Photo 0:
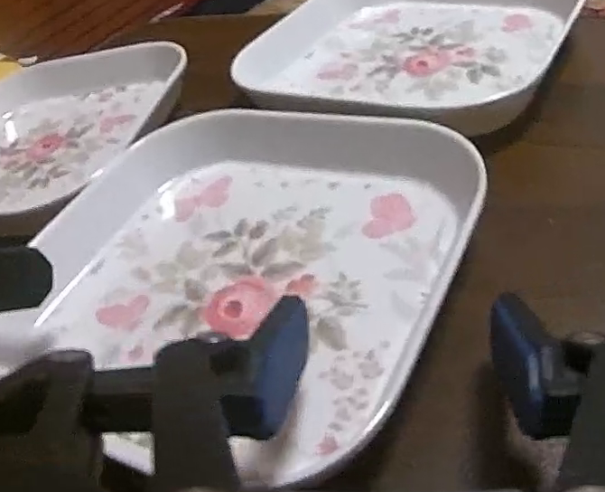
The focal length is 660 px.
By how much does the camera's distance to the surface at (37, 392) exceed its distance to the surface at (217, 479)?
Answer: I'd say 2cm.
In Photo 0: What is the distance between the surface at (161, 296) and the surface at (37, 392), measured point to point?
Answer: That's roughly 13cm.
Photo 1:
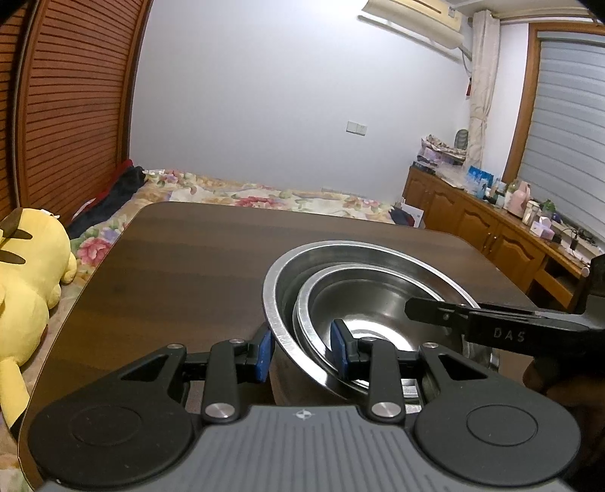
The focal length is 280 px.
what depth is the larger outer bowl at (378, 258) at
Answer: Approximately 25cm.
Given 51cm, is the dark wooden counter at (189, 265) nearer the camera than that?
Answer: yes
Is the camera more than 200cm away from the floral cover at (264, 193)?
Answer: no
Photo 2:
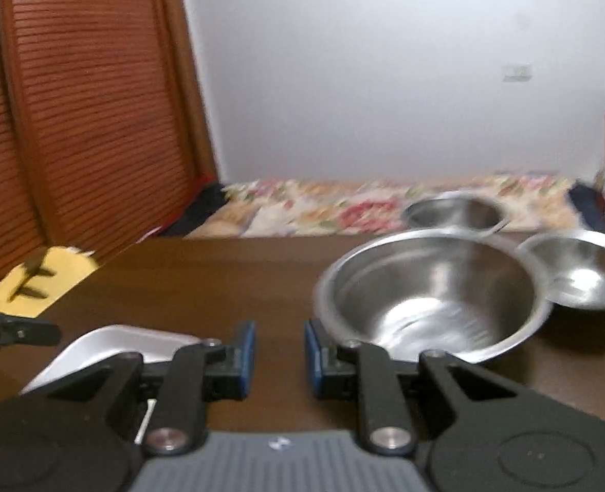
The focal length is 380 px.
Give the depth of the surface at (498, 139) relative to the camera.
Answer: The surface at (498, 139) sits about 189cm away.
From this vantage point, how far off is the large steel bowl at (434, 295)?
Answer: The depth is 33cm.
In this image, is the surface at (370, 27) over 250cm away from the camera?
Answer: no
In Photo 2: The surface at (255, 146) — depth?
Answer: 241cm.
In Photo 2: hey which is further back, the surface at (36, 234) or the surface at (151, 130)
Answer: The farther one is the surface at (151, 130).
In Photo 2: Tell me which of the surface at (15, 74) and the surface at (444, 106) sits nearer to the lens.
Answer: The surface at (15, 74) is closer.
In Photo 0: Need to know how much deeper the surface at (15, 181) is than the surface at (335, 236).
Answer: Around 9cm deeper.
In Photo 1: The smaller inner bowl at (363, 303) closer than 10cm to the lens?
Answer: no
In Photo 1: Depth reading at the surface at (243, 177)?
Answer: Depth: 215cm.
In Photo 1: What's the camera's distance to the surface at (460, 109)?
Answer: It's roughly 208cm from the lens.
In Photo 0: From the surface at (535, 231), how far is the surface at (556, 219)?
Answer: My estimate is 1cm.
